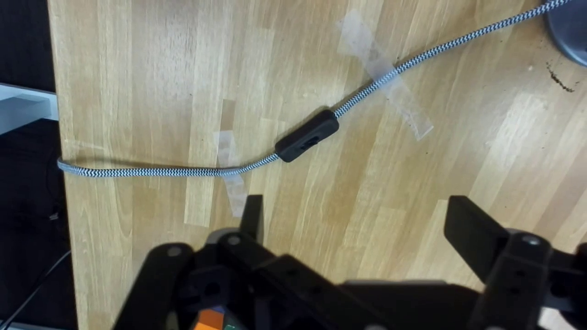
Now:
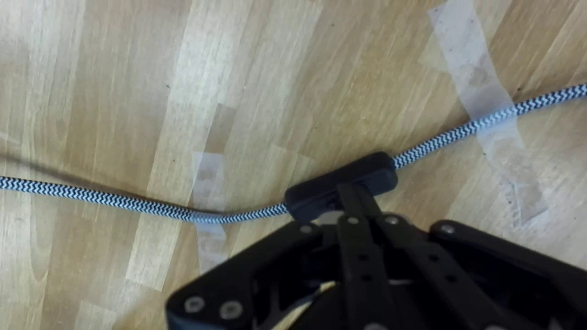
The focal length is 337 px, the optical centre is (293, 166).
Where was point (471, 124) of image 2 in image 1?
[374, 84]
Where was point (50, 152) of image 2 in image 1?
[122, 150]
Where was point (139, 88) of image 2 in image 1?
[173, 99]
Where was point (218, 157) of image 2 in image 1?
[230, 132]
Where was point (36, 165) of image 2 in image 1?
[114, 160]
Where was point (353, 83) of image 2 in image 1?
[302, 71]
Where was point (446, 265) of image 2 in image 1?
on the gripper
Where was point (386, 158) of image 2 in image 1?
[330, 113]
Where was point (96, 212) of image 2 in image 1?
[158, 183]
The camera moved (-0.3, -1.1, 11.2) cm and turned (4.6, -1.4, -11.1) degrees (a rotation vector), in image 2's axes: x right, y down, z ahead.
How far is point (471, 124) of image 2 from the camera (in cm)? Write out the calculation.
Same point in image 1: (374, 84)
Lens distortion: small
With the camera's turn undone = (374, 84) rotated by (-4.6, 1.4, 11.1) degrees = (393, 129)
Disparity in x = 393 - 471 = -78 px
Pixels from centre = 393 - 293 = 100 px
Depth = (focal length * move right - pixels from centre * move ahead) / disparity = (337 * (-0.3) - 100 * 11.2) / (-78) = (-101.1 - 1120) / (-78) = -1221.1 / (-78) = 15.7 cm
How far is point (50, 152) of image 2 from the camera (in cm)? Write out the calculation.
Same point in image 1: (122, 150)
Lens distortion: small
With the camera's turn undone = (122, 150) rotated by (-4.6, 1.4, 11.1) degrees = (136, 146)
Disparity in x = 136 - 50 = 86 px
Pixels from centre = 136 - 293 = -157 px
Depth = (focal length * move right - pixels from centre * move ahead) / disparity = (337 * (-0.3) - (-157) * 11.2) / 86 = (-101.1 - (-1758.4)) / 86 = 1657.3 / 86 = 19.3 cm
